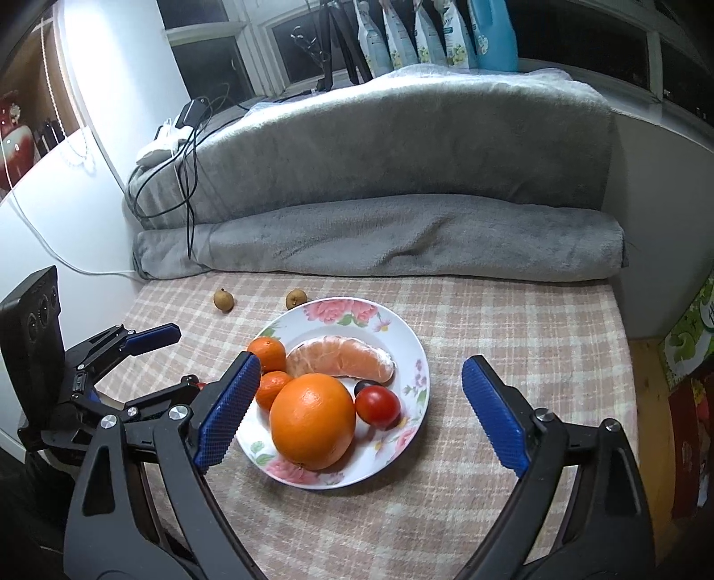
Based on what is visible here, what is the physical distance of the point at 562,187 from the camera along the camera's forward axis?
0.22 meters

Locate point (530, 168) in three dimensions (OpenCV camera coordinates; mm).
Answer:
(177, -117, 227)

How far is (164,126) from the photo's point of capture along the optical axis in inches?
14.45

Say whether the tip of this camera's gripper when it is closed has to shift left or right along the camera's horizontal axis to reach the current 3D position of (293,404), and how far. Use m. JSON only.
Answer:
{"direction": "left", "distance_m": 0.045}

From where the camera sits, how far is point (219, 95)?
0.73 m

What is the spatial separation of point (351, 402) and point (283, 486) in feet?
0.35

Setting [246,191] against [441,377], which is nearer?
[441,377]

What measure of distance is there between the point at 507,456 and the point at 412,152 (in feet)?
0.89

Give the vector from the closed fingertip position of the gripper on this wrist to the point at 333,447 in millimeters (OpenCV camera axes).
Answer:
(-18, 72, 27)

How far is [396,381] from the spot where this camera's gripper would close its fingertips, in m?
0.10

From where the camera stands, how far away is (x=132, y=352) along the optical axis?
0.556 feet

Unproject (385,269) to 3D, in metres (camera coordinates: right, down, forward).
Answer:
(0.030, -0.014, 0.313)

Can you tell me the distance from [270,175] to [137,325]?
37.7 cm

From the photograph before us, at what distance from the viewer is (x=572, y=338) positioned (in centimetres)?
20.3

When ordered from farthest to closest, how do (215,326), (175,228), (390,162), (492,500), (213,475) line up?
(175,228) → (215,326) → (390,162) → (213,475) → (492,500)

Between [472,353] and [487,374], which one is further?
[472,353]

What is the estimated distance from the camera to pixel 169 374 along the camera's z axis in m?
0.29

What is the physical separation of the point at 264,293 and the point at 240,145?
0.20 meters

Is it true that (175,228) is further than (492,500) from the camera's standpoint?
Yes

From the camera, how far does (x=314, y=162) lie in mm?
297

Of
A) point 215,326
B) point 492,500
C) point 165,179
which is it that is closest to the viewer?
point 492,500

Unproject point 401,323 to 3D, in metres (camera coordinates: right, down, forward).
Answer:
(0.037, 0.035, 0.233)

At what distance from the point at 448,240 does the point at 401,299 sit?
81 mm

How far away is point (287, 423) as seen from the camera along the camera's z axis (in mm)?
158

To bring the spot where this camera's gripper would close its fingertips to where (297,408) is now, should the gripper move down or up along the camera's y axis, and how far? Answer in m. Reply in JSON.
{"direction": "down", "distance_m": 0.046}

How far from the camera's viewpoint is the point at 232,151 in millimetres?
304

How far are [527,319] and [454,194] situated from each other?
0.495ft
